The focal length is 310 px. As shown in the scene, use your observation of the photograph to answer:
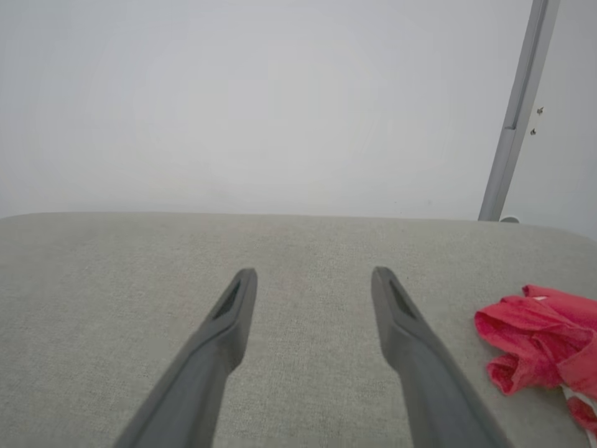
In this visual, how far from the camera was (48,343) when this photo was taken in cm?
28.7

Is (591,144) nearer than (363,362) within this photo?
No

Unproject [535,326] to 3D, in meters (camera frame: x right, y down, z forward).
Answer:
(0.177, 0.076, 0.221)

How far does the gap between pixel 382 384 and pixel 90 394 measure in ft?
0.757

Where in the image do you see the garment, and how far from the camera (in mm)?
(594,360), 169 mm

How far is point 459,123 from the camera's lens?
536 mm

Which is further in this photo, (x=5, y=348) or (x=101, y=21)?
(x=101, y=21)

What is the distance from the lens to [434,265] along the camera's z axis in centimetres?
35.2

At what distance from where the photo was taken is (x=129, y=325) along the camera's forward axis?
0.297 metres

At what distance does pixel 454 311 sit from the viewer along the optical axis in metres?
0.288

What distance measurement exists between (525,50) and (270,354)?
588 millimetres

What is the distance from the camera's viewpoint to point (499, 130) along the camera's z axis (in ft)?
1.745

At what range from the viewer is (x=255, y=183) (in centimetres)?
65.5

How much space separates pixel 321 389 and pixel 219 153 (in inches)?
20.26

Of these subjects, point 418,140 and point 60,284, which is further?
point 418,140

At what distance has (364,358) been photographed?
0.822 ft

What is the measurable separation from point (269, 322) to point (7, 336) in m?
0.262

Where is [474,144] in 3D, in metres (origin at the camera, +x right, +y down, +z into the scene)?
(0.322, -0.146, 0.550)
